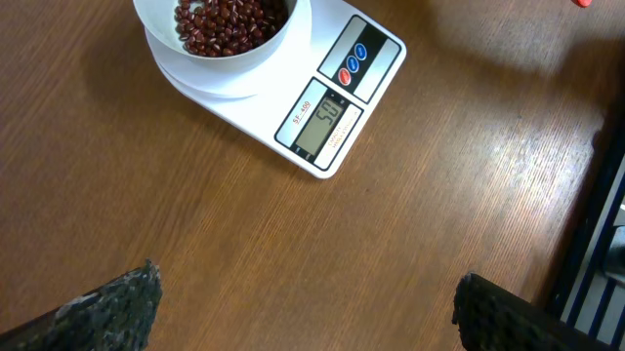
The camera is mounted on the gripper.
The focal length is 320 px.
The camera is separated from the surface at <402, 162> by 11.8 inches.
As the crow flies, the surface at <302, 20> to the surface at <344, 147> is 4.6 inches.
A straight line from the surface at <402, 162> to the surface at <211, 281> would be 8.1 inches long.
From the viewpoint of this photo, the surface at <211, 281> is 11.0 inches away.
Measured from the camera, the surface at <344, 147> is 11.2 inches away.
From the viewpoint of this photo, the surface at <542, 104> is 12.4 inches away.
From the viewpoint of this photo, the surface at <194, 239> is 11.1 inches away.
